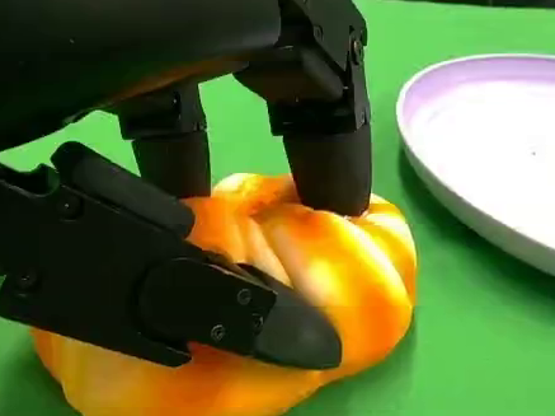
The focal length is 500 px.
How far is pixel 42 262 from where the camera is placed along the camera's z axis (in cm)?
8.0

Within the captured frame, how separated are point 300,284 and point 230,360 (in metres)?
0.025

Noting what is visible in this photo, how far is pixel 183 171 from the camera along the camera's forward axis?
5.80 inches

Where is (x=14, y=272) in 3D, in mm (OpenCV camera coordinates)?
(-40, 10, 78)

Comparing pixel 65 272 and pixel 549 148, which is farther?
pixel 549 148

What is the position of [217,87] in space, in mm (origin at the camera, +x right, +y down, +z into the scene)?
(-36, -74, 302)

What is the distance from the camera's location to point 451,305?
0.166 metres

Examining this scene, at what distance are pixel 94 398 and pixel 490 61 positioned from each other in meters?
0.272

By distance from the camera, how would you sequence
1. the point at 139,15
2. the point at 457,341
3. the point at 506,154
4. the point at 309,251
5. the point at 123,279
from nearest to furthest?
the point at 139,15, the point at 123,279, the point at 309,251, the point at 457,341, the point at 506,154

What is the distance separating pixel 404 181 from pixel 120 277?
16.3 cm

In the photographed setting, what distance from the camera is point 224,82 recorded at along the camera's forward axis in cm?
30.9

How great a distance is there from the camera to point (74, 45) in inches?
2.39

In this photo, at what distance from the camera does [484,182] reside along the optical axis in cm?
22.0

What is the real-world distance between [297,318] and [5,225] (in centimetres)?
5.8

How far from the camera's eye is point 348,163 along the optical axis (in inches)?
5.43

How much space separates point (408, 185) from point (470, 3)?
773 millimetres

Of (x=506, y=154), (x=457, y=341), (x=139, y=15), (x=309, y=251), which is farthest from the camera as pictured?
(x=506, y=154)

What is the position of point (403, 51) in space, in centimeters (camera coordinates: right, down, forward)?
(9.2, -11.4, 35.7)

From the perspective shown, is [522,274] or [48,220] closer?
[48,220]

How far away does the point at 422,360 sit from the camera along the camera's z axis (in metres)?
0.149

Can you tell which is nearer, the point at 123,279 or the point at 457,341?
the point at 123,279

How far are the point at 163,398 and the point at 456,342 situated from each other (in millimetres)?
90

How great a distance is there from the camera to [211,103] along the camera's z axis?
284 mm
